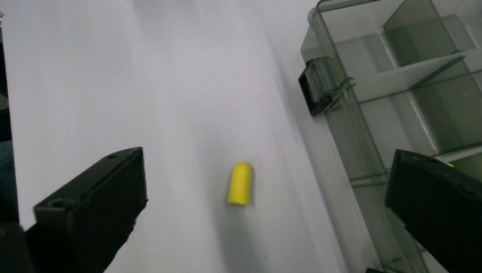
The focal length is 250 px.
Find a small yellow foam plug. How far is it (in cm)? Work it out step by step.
Pixel: (240, 183)
Opposite edges: (239, 205), (241, 162)
Size in the image = √((241 - 239)² + (205 - 162)²) = 43 px
Real size ≈ 2.5 cm
Depth = focal length × real size / size in the image = 250 × 2.5 / 43 = 14.5 cm
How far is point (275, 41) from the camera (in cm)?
17.6
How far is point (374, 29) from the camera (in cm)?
17.2
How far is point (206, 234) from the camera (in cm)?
14.5
